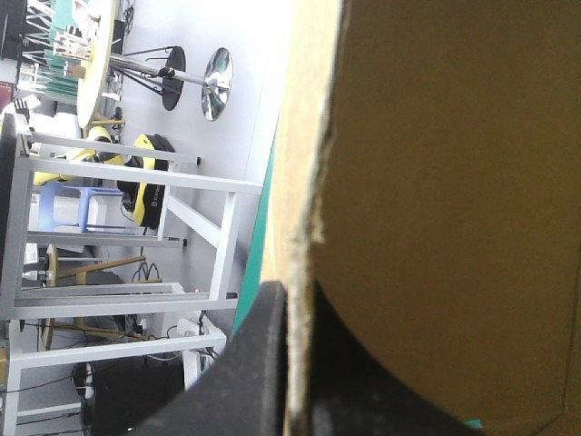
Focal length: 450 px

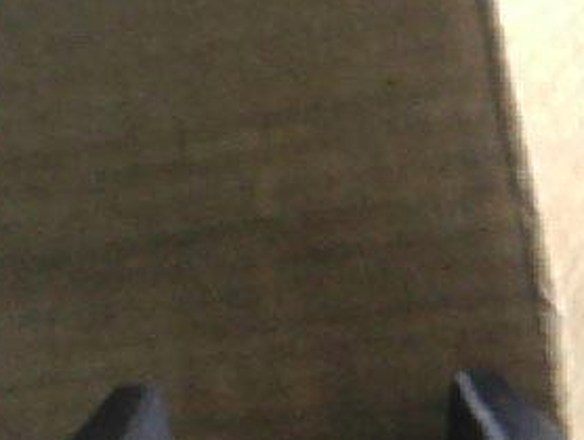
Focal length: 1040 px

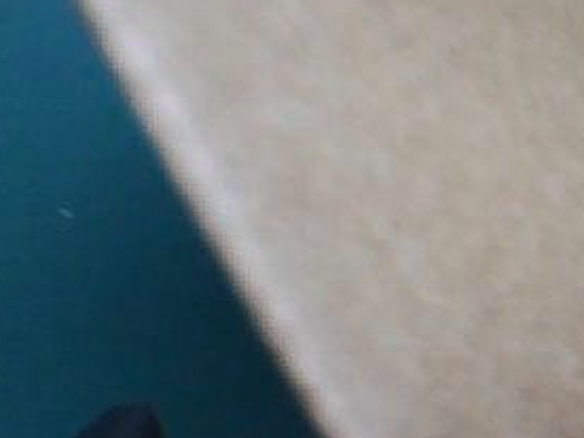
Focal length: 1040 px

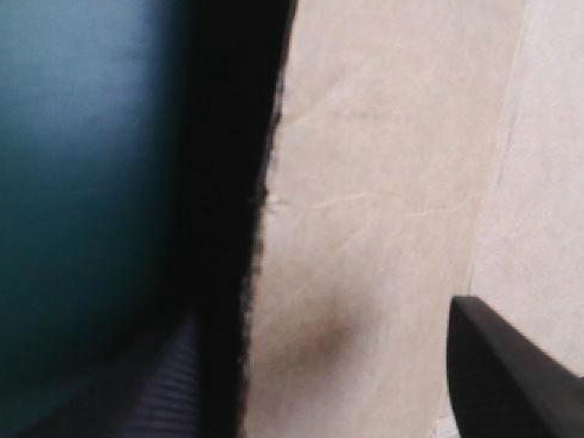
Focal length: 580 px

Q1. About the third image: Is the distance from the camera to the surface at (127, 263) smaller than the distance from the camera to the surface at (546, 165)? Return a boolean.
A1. false

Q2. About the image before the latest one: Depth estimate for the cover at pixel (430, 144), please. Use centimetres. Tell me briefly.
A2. Depth: 9 cm.

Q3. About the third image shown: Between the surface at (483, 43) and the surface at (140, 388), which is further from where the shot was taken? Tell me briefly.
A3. Looks like the surface at (140, 388).

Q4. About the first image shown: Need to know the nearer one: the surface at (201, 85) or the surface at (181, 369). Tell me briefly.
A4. The nearer one is the surface at (181, 369).

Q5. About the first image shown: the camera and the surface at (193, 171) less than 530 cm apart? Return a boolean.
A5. true

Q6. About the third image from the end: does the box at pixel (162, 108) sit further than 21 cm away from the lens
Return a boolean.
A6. false

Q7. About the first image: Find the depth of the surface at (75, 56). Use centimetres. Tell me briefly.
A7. Roughly 267 cm from the viewpoint.

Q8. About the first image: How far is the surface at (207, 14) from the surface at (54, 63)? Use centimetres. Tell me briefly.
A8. 115 cm

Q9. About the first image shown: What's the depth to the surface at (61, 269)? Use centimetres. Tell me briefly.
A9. 356 cm or so.

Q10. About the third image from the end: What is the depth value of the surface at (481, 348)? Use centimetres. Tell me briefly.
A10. Around 12 cm.

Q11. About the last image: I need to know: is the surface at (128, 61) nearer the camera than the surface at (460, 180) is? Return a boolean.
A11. true

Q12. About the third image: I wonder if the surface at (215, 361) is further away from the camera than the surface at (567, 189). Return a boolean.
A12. true

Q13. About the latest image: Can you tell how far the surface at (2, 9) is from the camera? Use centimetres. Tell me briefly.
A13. It's 10 cm away.

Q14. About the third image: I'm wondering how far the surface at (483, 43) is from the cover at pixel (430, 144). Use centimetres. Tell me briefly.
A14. Estimated: 2 cm.

